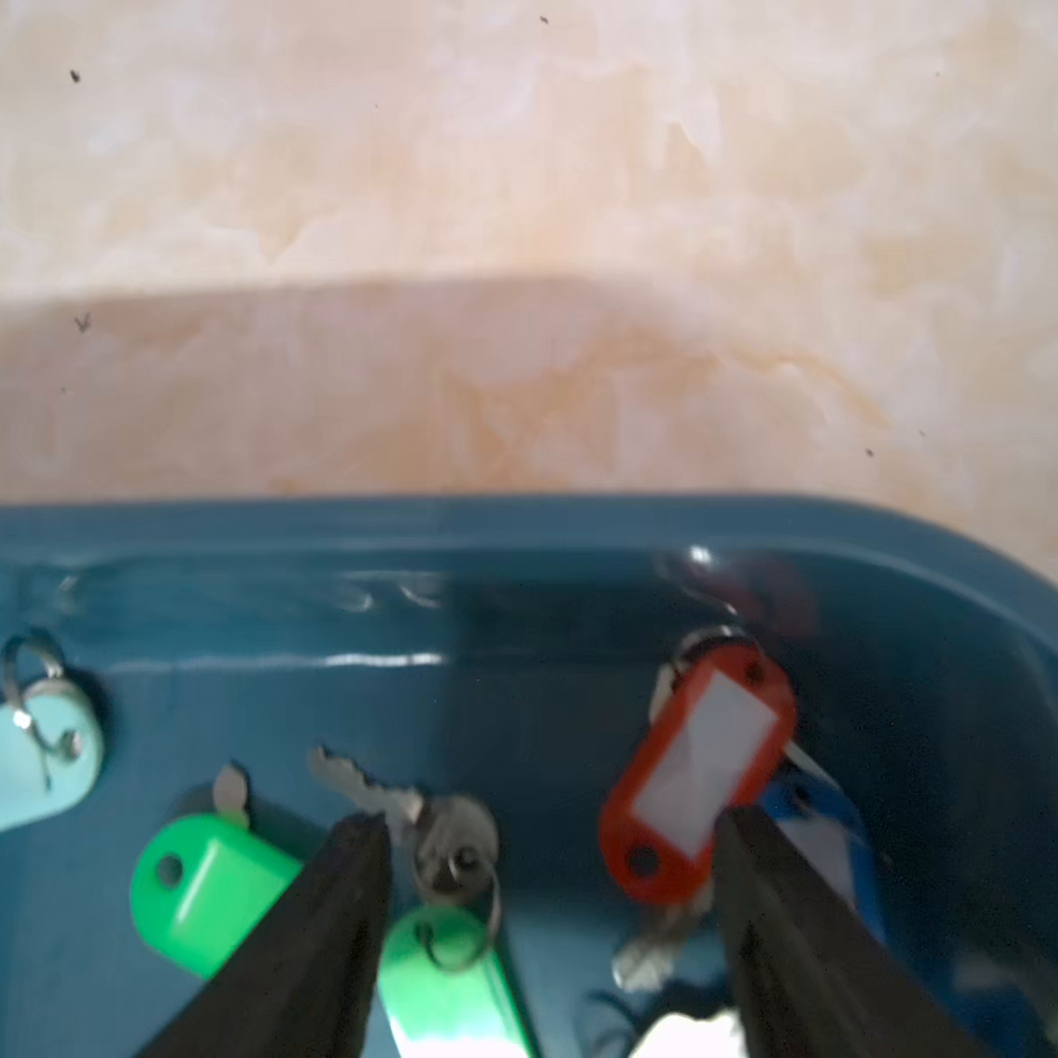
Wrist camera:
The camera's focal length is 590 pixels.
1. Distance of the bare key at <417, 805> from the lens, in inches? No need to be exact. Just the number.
5
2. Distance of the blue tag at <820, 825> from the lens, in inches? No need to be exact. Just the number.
4
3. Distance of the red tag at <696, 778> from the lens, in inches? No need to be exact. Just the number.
4
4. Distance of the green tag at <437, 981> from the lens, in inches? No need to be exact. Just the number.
4
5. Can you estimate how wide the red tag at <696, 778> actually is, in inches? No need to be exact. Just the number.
1
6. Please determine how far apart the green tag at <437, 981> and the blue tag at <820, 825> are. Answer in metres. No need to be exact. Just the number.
0.08
